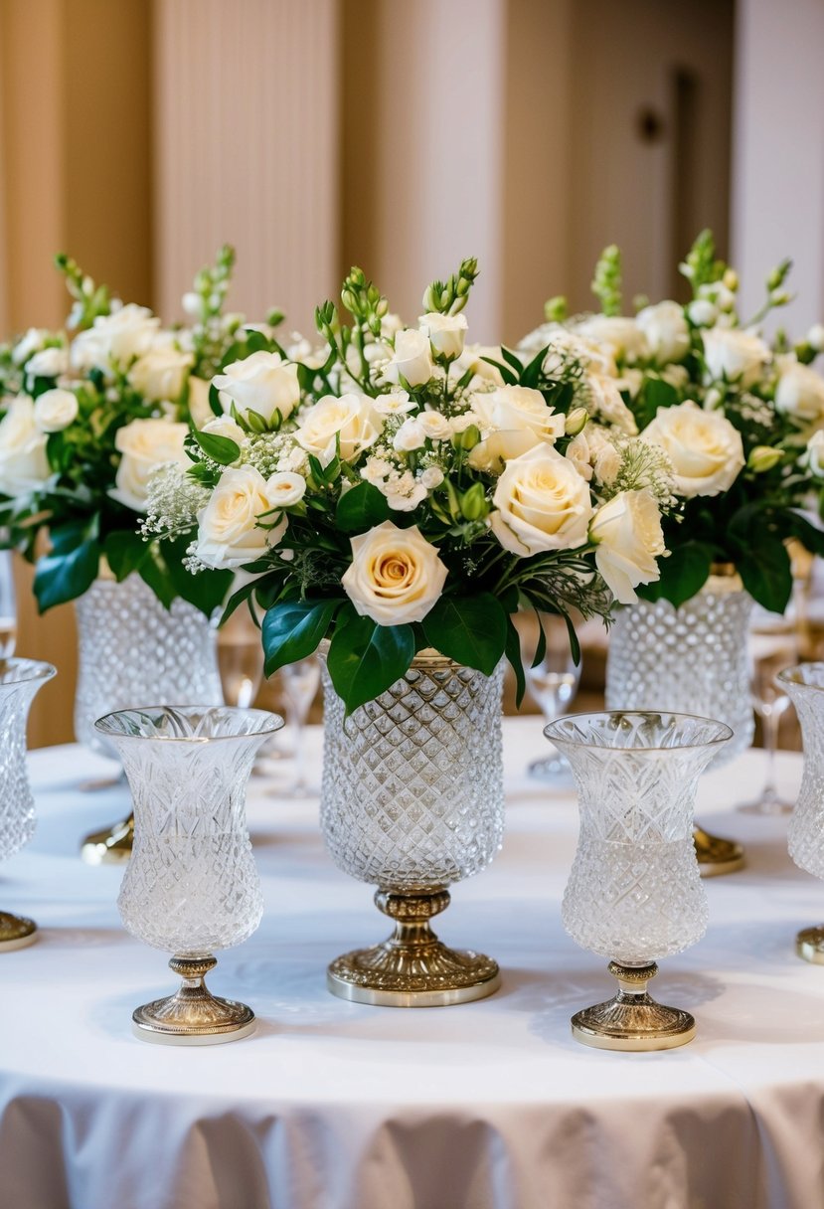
### Is the wine glass at [769, 698] more than 3.7 m from where the picture was taken? Yes or no?
No

### I need to know which of the point at [101, 602] and the crystal vase at [414, 822] is farther from the camera.
The point at [101, 602]

### The clear stemmed glass at [190, 855] is how far from the camera?
1.45 m

